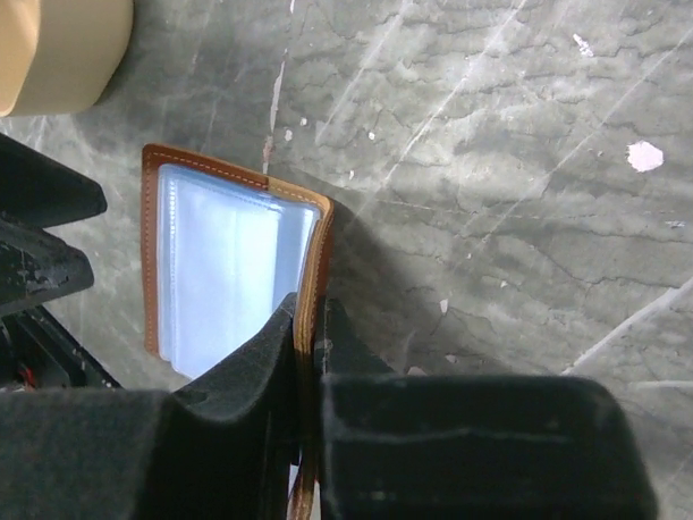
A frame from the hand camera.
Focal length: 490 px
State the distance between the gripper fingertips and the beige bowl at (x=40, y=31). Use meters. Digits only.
0.150
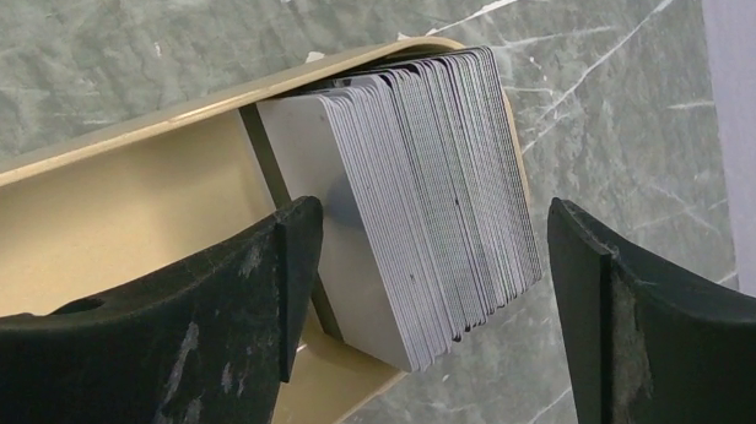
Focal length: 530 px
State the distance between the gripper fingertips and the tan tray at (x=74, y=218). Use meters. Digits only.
0.099
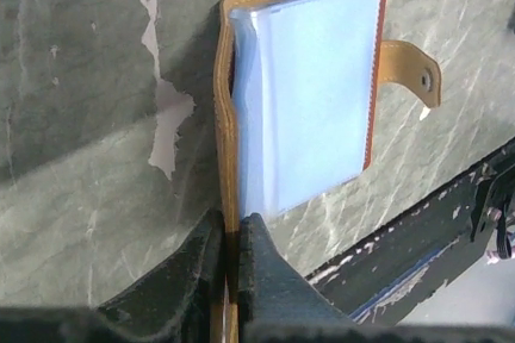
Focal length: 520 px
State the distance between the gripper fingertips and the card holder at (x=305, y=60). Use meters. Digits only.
0.074
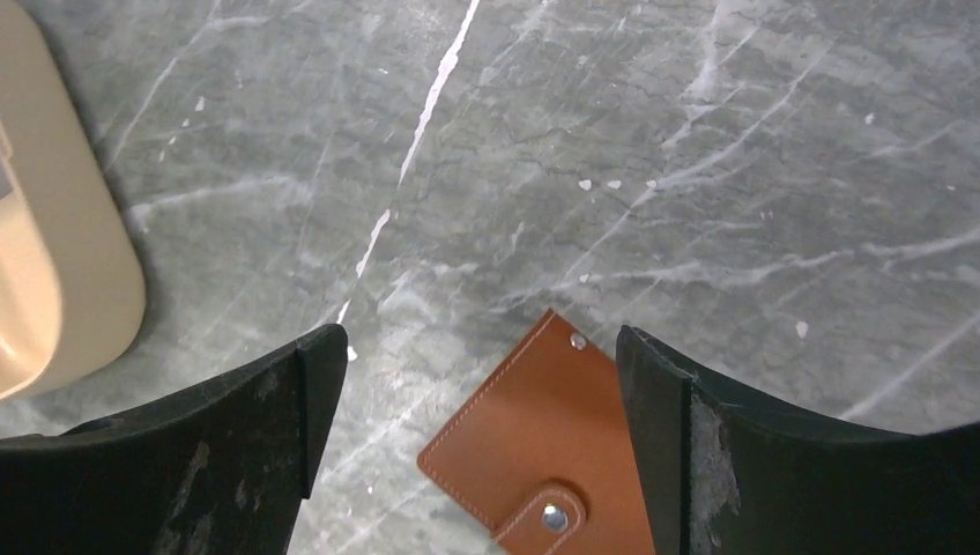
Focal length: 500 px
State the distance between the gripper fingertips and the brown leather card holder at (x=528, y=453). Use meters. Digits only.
0.067
